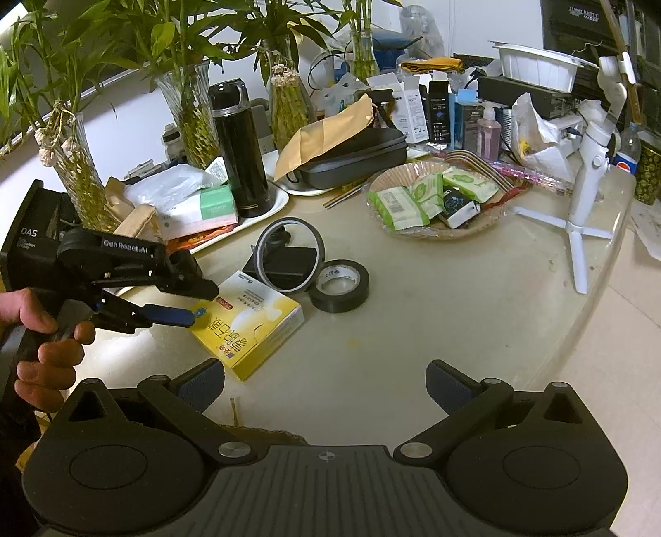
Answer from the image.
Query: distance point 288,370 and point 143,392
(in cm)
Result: 23.5 centimeters
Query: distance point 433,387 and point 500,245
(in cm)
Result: 35.3 centimeters
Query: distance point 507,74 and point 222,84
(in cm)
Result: 68.4 centimeters
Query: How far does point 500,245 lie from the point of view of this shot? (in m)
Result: 0.391 meters
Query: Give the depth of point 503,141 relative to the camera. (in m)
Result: 0.537 meters
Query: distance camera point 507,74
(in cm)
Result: 55.1 centimeters
